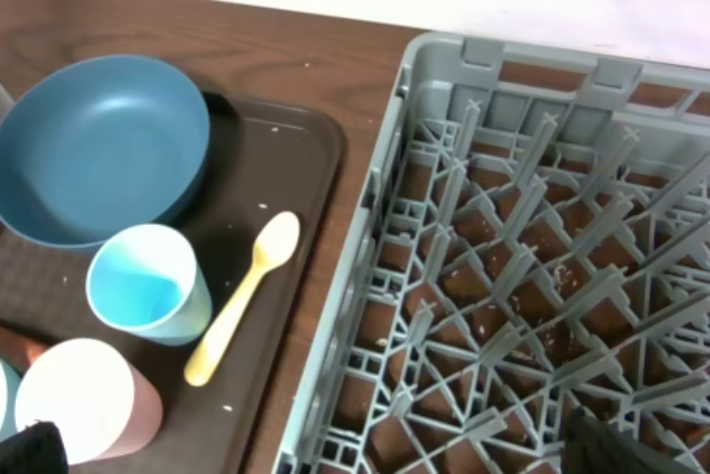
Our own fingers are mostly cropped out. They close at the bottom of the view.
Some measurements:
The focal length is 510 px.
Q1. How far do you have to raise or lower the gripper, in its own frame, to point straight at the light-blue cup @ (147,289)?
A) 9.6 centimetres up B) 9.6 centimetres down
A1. B

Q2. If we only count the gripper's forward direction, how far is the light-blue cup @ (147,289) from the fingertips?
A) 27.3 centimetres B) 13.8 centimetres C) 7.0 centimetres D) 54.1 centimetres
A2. A

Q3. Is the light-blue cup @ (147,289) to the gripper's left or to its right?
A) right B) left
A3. B

